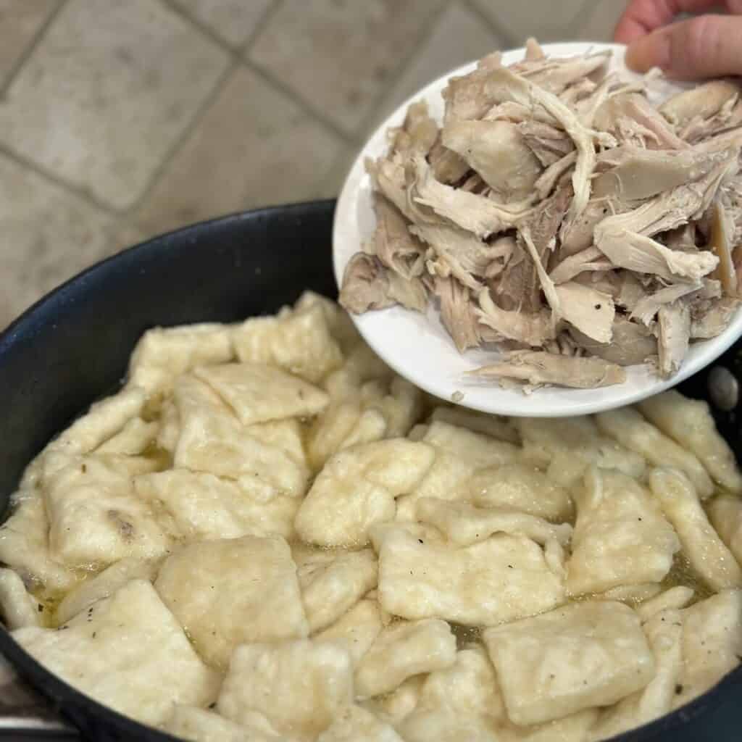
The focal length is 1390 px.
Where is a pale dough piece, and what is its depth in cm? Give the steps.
Location: (127, 655)
Opposite edges: (14, 631), (217, 683)
Size in pixels = √((217 - 14)² + (683 - 631)²) = 210 px
Actual size ≈ 6.0 cm
Depth = focal length × actual size / size in pixels = 1390 × 6.0 / 210 = 39.7 cm
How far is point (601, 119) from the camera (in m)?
0.420
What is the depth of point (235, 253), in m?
0.489
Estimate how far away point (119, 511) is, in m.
0.433
